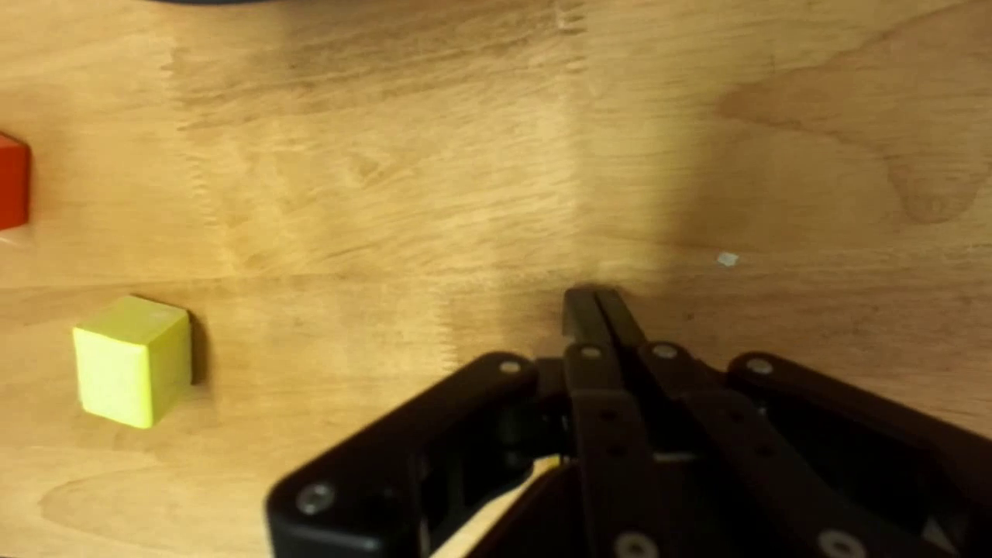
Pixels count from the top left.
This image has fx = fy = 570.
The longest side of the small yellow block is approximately 0.05 meters.
